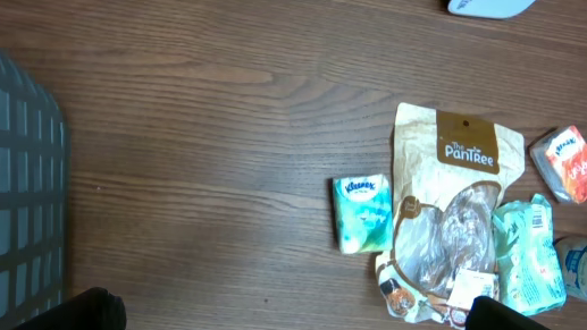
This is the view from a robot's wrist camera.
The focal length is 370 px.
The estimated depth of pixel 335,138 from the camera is 39.2cm.
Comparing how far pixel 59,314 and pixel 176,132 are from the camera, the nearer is pixel 59,314.
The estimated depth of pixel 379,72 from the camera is 40.4cm.
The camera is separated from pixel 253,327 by 36.6cm.
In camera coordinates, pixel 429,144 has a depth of 38.5cm.
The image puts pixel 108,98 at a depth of 36.0cm.
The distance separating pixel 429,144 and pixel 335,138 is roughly 9.8cm.
